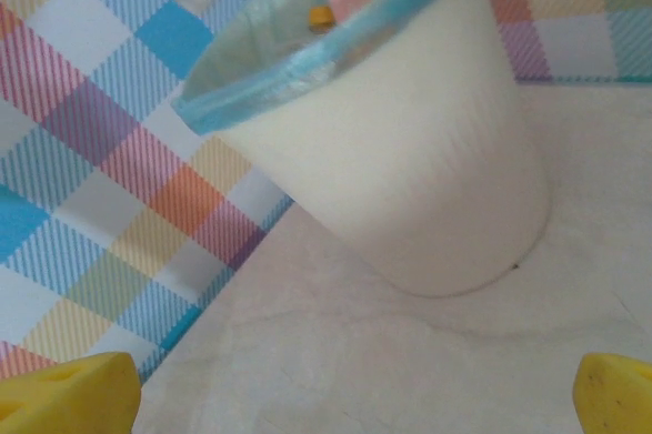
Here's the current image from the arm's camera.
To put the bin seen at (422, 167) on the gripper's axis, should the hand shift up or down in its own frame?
down

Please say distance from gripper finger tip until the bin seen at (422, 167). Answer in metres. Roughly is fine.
0.25 metres

